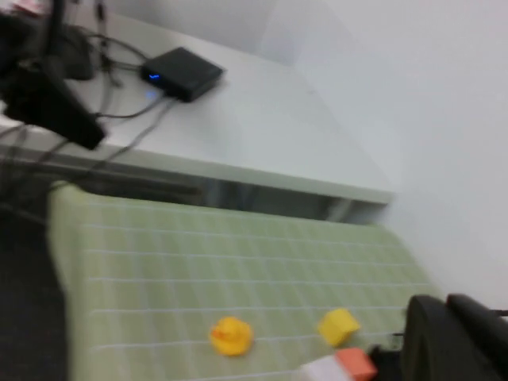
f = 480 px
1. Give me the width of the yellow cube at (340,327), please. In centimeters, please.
Close to 4.9 centimeters.
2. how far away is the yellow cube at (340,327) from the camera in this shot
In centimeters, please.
Looks like 62.9 centimeters.
